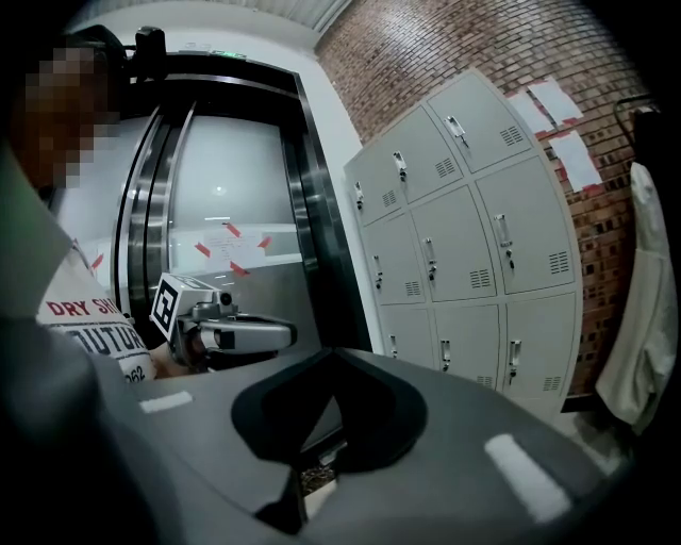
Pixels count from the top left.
Say the depth of the point at <281, 277>. 83.8 cm
Need the farther of the point at <232, 230> and the point at <260, 143> from the camera. the point at <260, 143>
how far apart the point at <455, 154> and the point at <281, 277> 98.2 cm
What's the depth to the point at <297, 298>? 86.9 cm
How far from the camera would you say the point at <300, 236> is? 94.2 cm
Is the distance from the camera to the point at <379, 283> greater than the distance to the point at <455, 154>? (Y/N) Y
